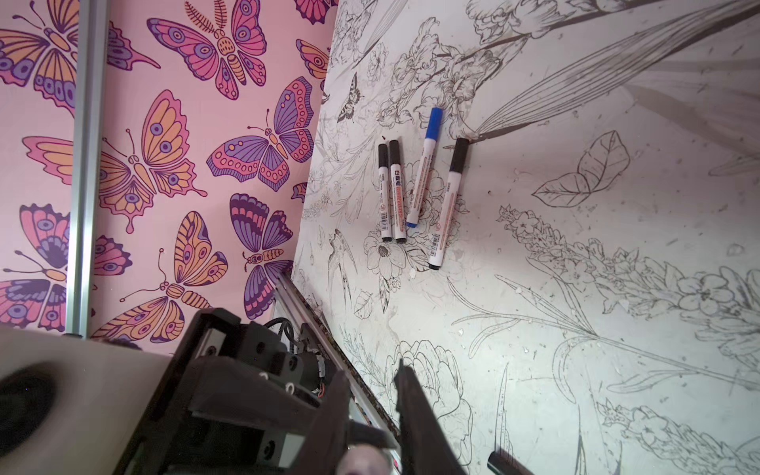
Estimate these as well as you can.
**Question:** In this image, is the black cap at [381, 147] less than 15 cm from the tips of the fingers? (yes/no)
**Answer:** No.

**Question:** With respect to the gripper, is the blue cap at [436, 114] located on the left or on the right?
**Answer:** right

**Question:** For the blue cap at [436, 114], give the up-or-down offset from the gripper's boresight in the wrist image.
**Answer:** Nudge it 6.0 cm up.

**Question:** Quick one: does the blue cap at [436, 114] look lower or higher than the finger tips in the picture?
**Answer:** The blue cap at [436, 114] is higher in the picture.

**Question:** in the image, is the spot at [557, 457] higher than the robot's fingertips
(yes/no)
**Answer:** No.

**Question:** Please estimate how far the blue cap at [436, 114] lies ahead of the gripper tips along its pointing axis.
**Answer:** 27.9 cm in the pointing direction.

